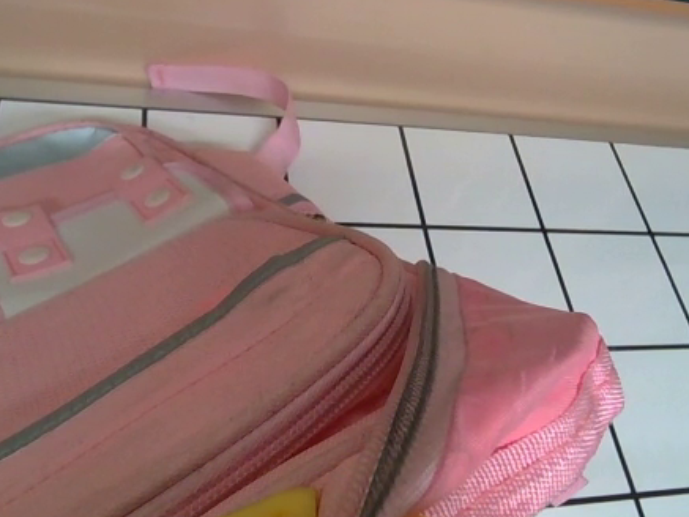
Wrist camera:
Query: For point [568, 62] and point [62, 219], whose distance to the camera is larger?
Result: Point [568, 62]
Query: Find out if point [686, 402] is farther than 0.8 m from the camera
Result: No
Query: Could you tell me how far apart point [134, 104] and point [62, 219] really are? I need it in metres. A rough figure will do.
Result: ~0.14 m
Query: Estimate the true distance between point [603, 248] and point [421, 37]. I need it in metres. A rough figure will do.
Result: ~0.22 m
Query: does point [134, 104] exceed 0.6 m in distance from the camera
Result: No
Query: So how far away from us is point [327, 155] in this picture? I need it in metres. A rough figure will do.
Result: ~0.48 m
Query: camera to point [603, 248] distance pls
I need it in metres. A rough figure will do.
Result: ~0.50 m
